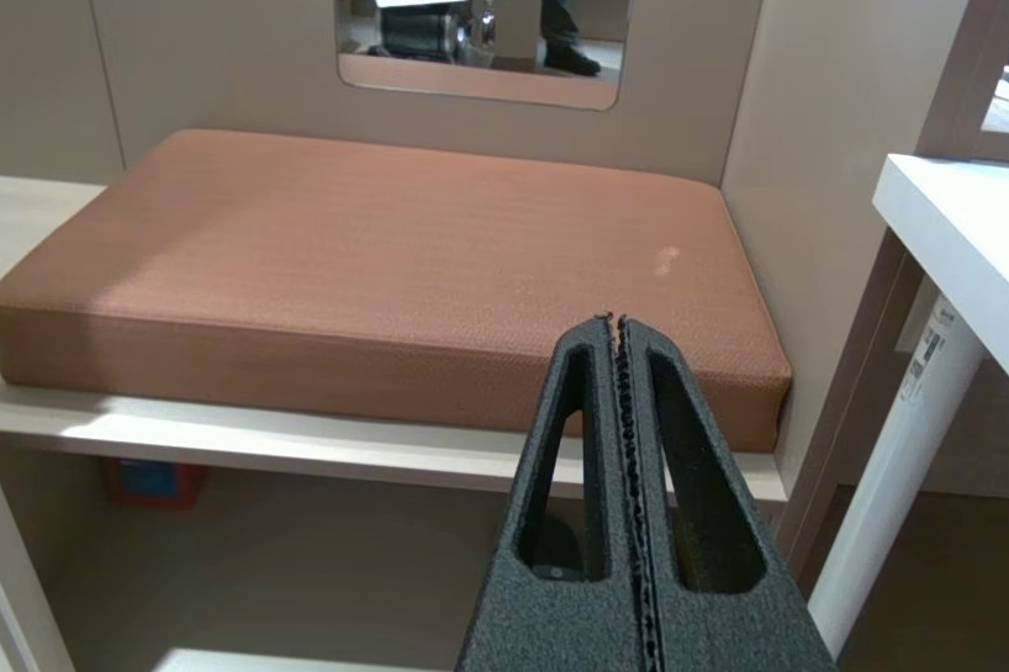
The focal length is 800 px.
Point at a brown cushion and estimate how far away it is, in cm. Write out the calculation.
Pixel: (385, 258)
Endpoints: (34, 250), (770, 317)
Size in the image = sqrt((770 - 34)^2 + (317 - 250)^2) = 739 px
Real size ≈ 66.4 cm
Distance from the camera = focal length * real size / size in the image = 800 * 66.4 / 739 = 71.9 cm
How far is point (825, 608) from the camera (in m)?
0.621
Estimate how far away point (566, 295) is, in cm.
72.3
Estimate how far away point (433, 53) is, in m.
0.948
